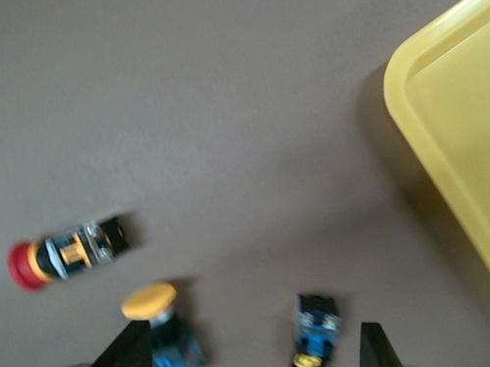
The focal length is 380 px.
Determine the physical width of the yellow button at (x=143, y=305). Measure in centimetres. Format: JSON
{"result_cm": 3.9}

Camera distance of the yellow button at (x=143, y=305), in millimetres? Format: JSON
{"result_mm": 275}

